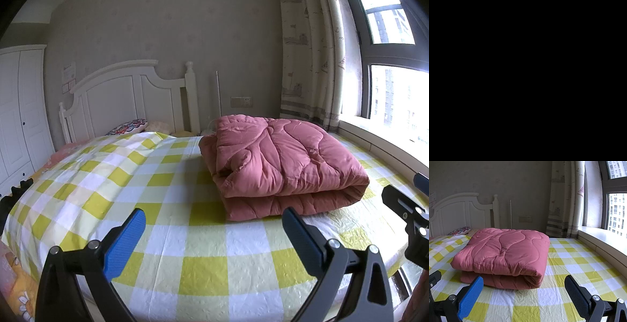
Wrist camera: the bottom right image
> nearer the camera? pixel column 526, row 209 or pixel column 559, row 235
pixel column 559, row 235
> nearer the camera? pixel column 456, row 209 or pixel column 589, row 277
pixel column 589, row 277
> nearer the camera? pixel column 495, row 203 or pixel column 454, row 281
pixel column 454, row 281
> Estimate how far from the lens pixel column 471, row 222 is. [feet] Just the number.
4.4
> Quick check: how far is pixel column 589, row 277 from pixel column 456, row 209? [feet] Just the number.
5.8
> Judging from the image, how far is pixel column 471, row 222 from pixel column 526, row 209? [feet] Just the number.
2.8
